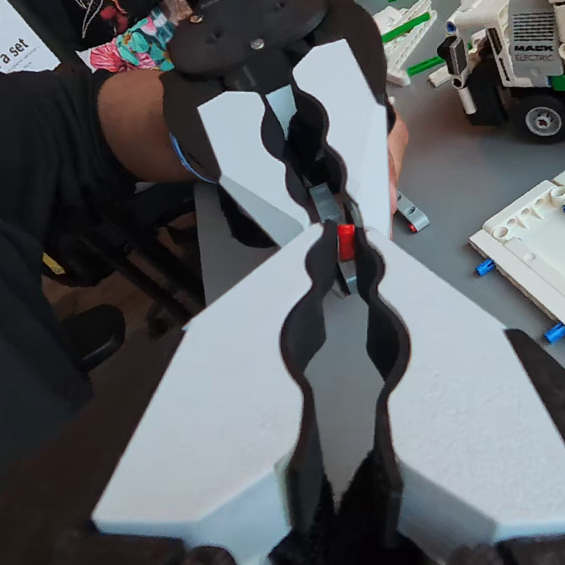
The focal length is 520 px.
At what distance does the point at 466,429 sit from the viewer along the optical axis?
0.073 meters

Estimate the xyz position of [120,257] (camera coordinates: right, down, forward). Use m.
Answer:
(-0.281, -0.046, 0.983)

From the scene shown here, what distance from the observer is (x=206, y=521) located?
0.066m

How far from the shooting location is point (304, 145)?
0.228m

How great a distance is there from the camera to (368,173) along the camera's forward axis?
6.53 inches

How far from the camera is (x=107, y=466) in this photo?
75mm

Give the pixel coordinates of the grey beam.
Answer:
[325, 202]

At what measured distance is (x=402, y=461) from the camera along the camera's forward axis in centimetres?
7.0

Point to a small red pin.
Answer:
[344, 240]

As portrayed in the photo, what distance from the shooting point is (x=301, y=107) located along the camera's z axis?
19.8 centimetres

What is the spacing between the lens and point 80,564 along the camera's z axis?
63 mm

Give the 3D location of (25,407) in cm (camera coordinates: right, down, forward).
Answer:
(-14.8, 7.4, 33.0)
